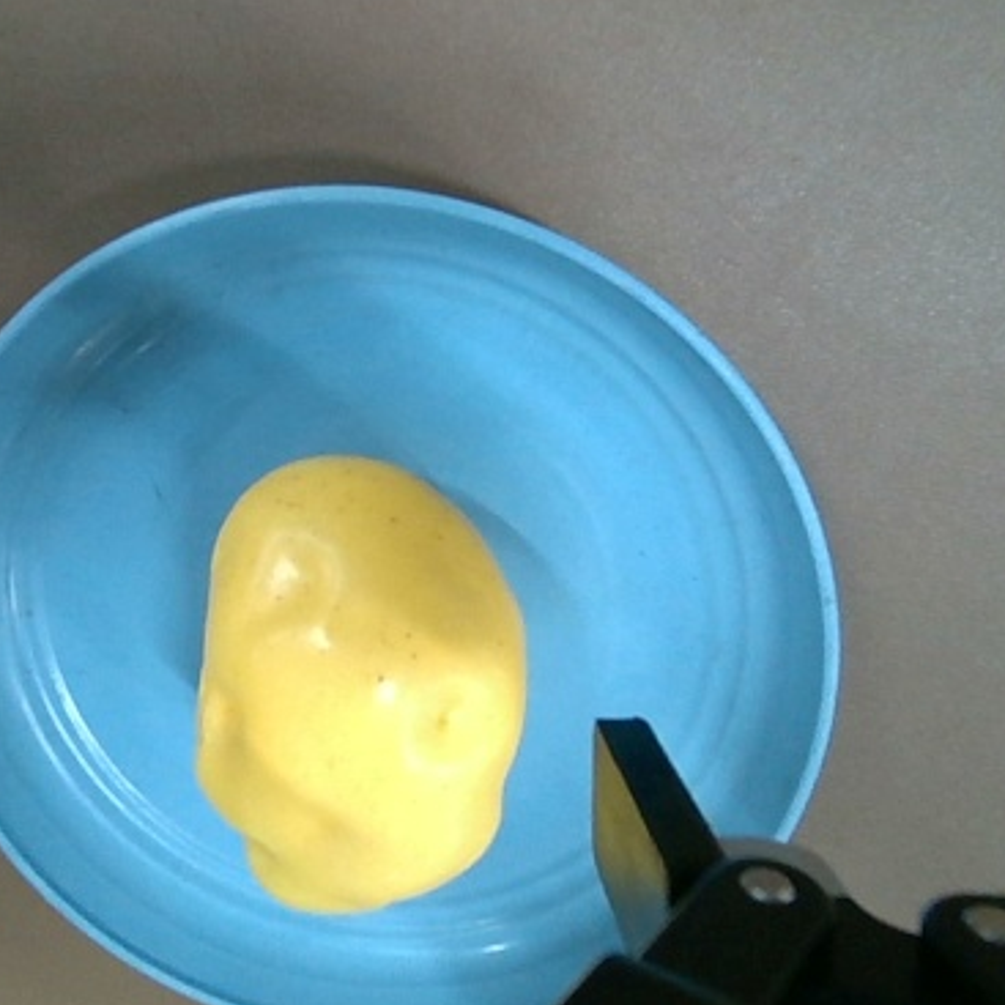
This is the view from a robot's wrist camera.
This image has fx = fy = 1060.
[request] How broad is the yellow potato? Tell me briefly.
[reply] The yellow potato is roughly 2.4 inches across.
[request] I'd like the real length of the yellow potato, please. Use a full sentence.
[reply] Taking its longest dimension, the yellow potato measures about 3.4 inches.
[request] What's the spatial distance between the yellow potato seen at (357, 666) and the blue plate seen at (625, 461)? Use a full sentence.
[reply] The direct distance between the yellow potato and the blue plate works out to 2.8 inches.
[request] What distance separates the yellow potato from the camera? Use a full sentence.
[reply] The camera is separated from the yellow potato by 7.5 inches.
